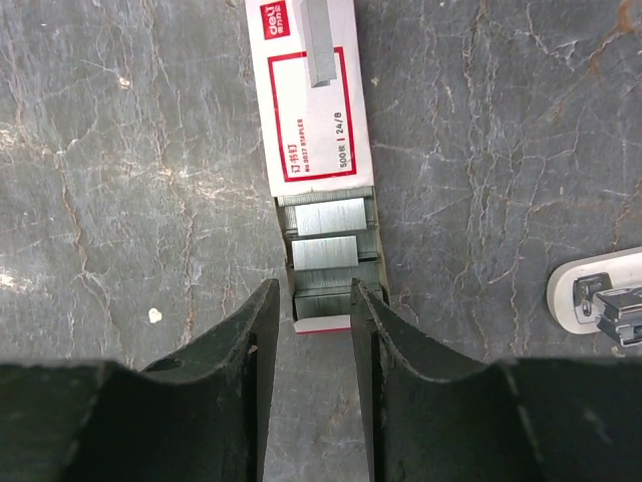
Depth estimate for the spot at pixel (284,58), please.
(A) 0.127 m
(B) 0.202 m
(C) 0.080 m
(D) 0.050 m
(A)
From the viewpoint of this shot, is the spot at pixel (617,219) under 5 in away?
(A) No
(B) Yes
(A)
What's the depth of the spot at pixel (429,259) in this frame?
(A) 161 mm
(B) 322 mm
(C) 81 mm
(A)
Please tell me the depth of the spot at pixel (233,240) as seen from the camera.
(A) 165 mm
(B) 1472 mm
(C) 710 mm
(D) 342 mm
(A)
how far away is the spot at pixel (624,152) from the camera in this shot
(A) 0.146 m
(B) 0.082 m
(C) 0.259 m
(A)
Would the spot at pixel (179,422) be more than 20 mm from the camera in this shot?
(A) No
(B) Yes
(B)
